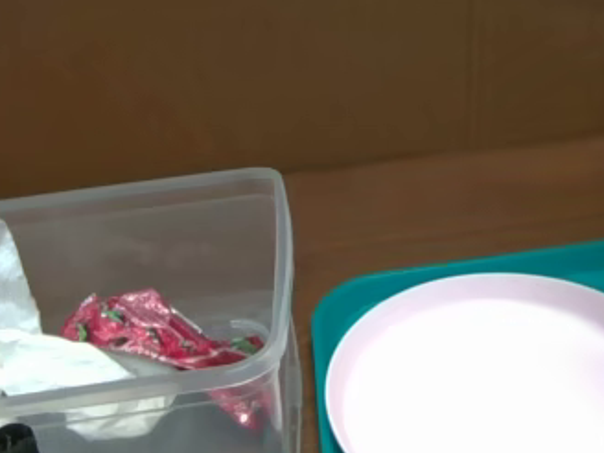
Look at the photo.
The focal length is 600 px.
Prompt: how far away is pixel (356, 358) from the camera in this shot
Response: 33.5 cm

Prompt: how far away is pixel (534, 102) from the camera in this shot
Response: 59.0 cm

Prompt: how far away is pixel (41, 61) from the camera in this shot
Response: 58.5 cm

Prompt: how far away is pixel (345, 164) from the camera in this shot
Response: 62.3 cm

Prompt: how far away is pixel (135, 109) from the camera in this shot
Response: 60.5 cm

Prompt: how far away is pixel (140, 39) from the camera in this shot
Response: 57.0 cm

